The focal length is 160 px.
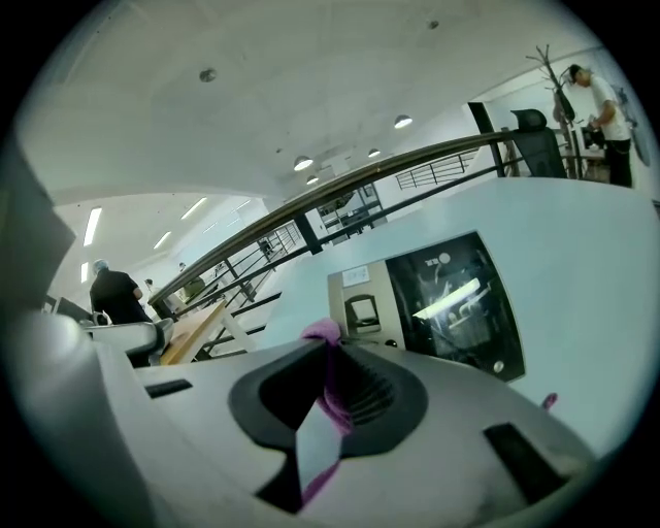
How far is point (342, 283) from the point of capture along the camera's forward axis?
152mm

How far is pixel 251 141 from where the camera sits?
2.893 meters

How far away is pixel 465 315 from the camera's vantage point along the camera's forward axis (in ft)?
0.304

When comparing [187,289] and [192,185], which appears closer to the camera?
[187,289]

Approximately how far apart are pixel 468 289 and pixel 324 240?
2.355ft

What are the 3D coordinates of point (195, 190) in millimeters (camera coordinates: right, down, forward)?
(-2265, -1180, 2002)

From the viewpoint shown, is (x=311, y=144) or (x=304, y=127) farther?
(x=311, y=144)

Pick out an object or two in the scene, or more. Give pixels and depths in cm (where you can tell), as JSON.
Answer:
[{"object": "cloth", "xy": [323, 336], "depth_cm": 10.6}, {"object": "bench", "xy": [594, 257]}]

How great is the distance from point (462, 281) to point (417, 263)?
0.134ft

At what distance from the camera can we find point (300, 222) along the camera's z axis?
0.754m

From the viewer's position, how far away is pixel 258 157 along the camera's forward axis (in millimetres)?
3533

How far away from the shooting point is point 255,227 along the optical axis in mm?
737

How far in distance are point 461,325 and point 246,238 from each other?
0.867 metres

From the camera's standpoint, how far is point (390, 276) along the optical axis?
13.3cm

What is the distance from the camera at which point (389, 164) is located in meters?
0.653

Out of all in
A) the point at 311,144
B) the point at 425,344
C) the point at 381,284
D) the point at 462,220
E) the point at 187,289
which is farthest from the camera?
the point at 311,144

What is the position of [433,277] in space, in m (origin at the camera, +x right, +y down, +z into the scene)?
(0.087, 0.015, 0.115)

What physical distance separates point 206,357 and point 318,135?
18.407ft
